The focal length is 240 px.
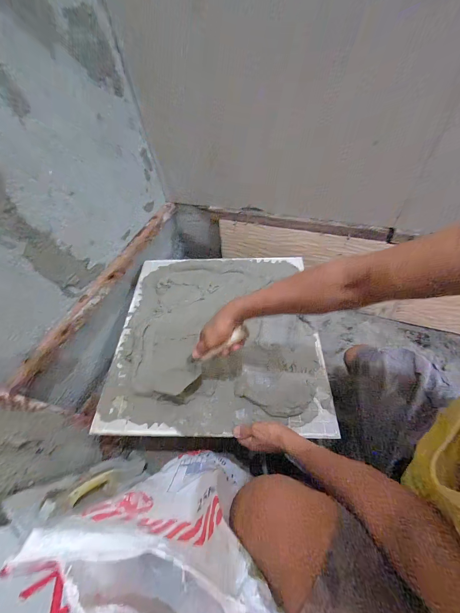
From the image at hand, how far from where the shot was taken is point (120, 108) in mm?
753

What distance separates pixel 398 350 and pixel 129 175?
1028 millimetres

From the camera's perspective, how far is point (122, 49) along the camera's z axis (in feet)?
2.433

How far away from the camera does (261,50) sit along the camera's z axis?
335mm

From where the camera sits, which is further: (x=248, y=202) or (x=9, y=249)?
(x=248, y=202)

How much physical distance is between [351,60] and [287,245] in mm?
557

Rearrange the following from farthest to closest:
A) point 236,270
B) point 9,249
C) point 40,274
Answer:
point 236,270 → point 40,274 → point 9,249

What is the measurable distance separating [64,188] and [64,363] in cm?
49.9

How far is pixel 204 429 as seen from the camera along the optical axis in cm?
57.3

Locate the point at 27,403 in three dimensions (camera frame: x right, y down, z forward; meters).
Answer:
(-0.456, 0.220, 0.534)

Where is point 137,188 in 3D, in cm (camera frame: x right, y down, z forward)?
(-35.3, -44.9, 90.3)

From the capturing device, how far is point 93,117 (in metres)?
0.686

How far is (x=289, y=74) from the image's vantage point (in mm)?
404

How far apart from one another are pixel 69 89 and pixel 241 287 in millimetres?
712

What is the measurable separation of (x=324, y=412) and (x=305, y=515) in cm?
28.7

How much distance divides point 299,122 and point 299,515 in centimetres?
77.4

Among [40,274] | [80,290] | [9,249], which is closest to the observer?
[9,249]

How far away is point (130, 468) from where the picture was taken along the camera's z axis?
26.09 inches

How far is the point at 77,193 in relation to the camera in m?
0.675

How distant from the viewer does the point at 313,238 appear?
0.870 metres

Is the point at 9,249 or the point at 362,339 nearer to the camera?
the point at 9,249

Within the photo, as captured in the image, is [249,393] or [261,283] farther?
[261,283]

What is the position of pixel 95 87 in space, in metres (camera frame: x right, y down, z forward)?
(-0.378, -0.614, 0.664)
